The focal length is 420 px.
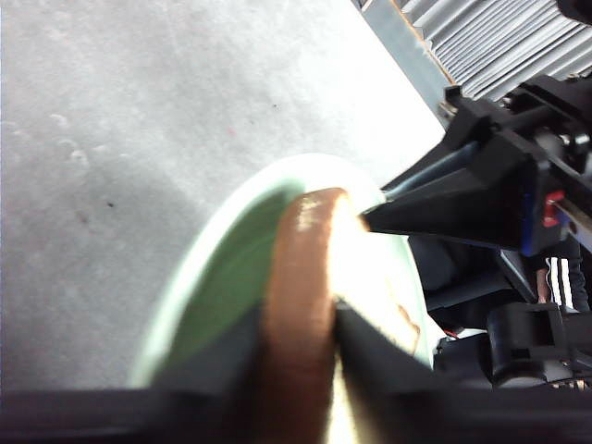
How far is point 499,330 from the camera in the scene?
43.2cm

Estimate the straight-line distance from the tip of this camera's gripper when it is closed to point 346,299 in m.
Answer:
0.014

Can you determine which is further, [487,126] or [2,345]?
[2,345]

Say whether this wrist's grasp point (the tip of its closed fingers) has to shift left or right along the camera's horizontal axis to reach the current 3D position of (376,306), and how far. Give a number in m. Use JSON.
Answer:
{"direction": "right", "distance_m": 0.030}

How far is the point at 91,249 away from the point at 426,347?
0.241 m

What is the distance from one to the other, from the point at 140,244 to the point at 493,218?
257 millimetres

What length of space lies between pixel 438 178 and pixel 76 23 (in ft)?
1.157

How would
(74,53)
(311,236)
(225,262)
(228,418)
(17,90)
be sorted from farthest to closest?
(74,53) > (17,90) > (225,262) > (311,236) > (228,418)

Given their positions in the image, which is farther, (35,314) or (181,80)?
(181,80)

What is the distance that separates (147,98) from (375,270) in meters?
0.300

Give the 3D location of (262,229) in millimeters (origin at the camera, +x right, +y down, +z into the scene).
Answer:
(-19, 3, 201)

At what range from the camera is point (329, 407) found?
9.8cm

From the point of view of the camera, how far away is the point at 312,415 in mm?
95

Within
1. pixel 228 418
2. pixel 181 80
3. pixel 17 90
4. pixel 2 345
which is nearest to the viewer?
pixel 228 418

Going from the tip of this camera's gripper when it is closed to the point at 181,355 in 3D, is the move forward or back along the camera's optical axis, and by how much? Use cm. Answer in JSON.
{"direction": "forward", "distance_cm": 4.4}

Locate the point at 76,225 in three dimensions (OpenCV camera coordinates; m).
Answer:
(-0.165, 0.002, 0.307)

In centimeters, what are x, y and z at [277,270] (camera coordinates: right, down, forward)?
(-0.7, 1.3, 11.5)

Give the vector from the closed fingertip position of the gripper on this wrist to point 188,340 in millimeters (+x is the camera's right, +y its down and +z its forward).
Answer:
(-47, 18, 48)

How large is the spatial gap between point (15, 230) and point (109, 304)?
0.257 feet

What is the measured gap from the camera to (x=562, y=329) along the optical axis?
0.401 metres

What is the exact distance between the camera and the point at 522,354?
407 millimetres

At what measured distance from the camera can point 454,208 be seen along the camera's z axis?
0.195m

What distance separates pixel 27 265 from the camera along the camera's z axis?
10.95 inches

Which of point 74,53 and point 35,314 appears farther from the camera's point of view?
point 74,53

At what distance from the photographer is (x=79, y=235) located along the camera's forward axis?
306mm

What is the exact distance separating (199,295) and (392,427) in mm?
117

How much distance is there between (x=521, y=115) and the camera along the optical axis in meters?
0.206
